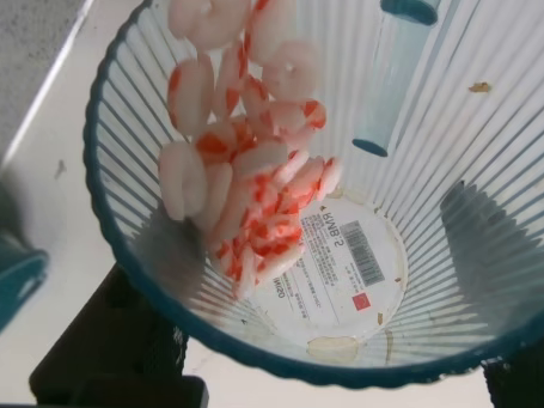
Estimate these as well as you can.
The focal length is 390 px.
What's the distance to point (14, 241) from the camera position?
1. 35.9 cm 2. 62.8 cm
1
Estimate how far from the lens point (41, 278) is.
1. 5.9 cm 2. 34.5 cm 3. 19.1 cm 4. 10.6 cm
2
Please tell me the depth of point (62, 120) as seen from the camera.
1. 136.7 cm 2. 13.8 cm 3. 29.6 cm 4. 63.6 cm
3
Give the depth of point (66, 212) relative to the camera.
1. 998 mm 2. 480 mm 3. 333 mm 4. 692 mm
3
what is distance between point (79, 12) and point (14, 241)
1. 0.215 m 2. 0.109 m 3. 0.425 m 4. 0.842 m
1
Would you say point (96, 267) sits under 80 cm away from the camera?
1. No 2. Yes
2
